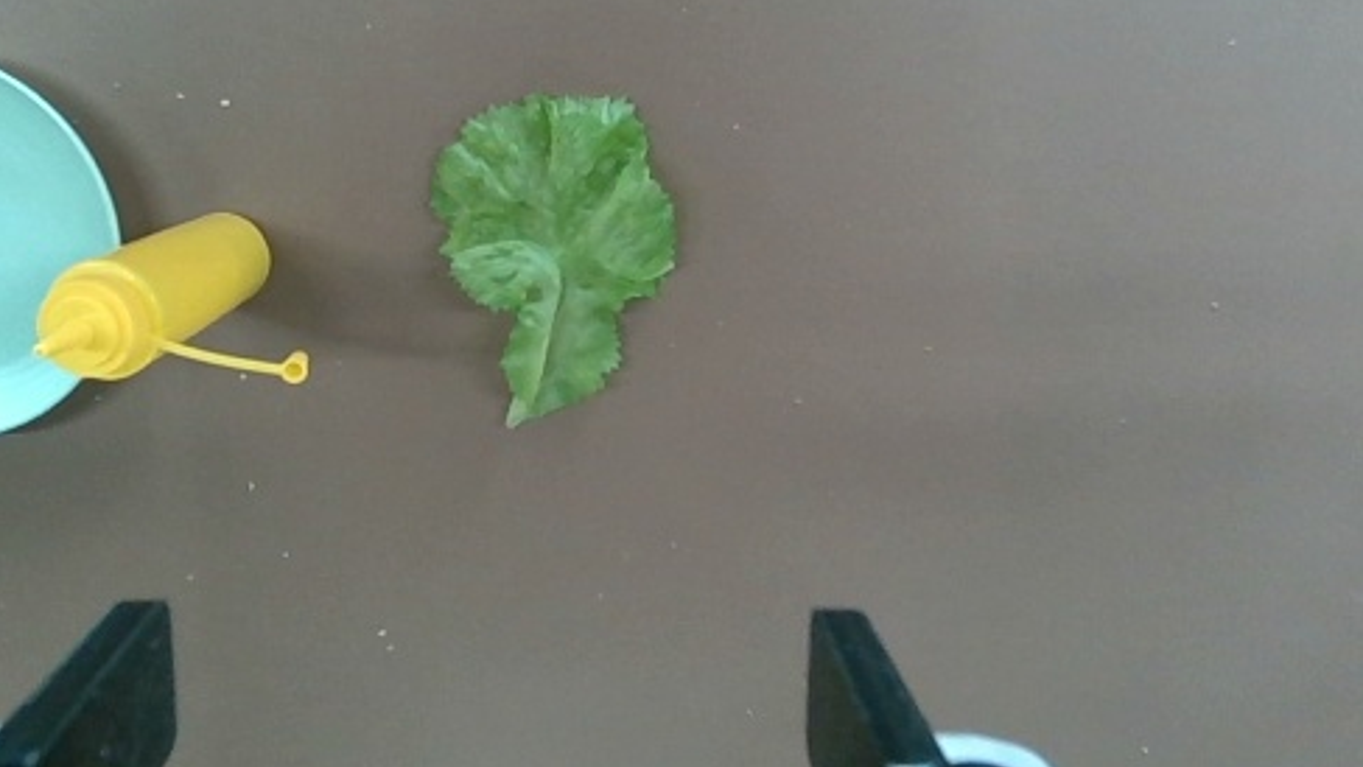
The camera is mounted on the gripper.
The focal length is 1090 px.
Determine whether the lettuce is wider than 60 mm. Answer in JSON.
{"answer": true}
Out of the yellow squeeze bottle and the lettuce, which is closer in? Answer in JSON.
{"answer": "yellow squeeze bottle"}
